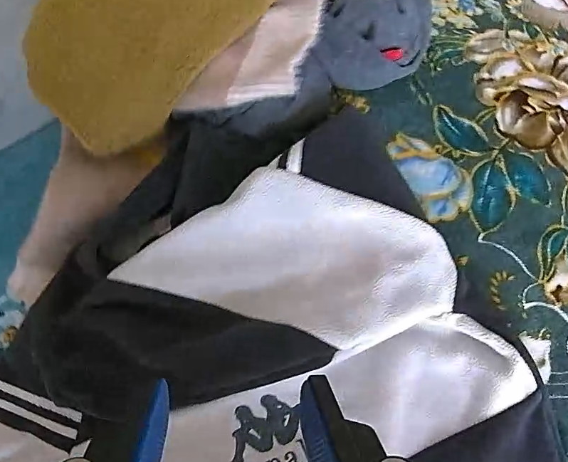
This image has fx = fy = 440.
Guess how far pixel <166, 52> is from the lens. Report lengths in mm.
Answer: Somewhere near 346 mm.
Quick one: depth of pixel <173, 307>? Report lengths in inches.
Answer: The depth is 13.2 in.
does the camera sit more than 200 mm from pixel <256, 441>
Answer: yes
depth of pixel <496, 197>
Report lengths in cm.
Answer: I'd say 33.8 cm.
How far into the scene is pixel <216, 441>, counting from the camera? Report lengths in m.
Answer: Approximately 0.313 m.
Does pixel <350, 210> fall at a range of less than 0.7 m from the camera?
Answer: yes
